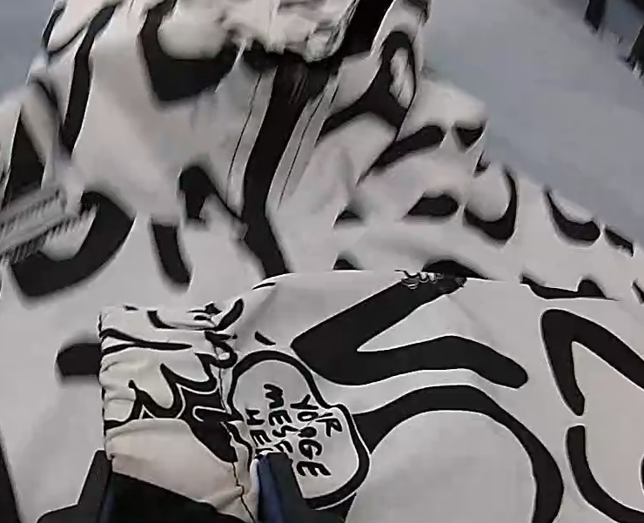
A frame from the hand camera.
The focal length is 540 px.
### What depth would a depth sensor at the camera report for the sleeve cuff?
Around 116 millimeters

